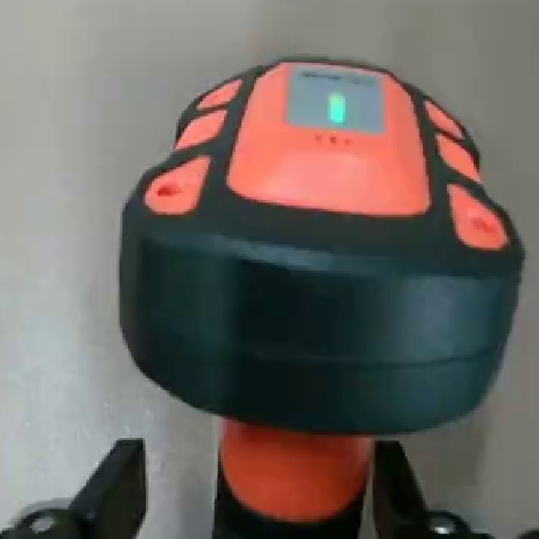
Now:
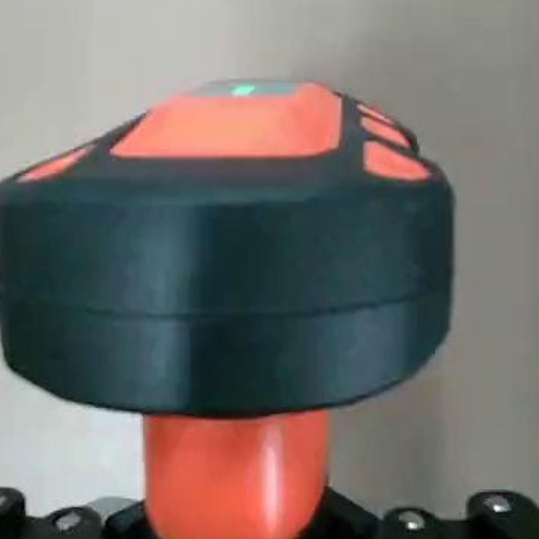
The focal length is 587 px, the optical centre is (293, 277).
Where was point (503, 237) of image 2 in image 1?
out of view
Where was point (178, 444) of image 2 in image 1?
moved
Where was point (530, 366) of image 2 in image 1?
out of view
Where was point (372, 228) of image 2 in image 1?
moved
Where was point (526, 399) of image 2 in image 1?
out of view
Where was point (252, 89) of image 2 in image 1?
moved
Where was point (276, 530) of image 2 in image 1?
moved
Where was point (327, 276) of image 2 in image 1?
moved
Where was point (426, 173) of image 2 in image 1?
on the gripper
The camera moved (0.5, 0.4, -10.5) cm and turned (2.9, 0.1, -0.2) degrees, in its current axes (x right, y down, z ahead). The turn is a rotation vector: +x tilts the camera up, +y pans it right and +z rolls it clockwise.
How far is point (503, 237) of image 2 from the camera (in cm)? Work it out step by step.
In image 1: out of view, so can't triangulate
Depth by eye ≈ 27.2 cm
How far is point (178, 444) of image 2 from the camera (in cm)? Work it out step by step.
In image 1: it moved, so can't triangulate
Depth by eye ≈ 9.5 cm
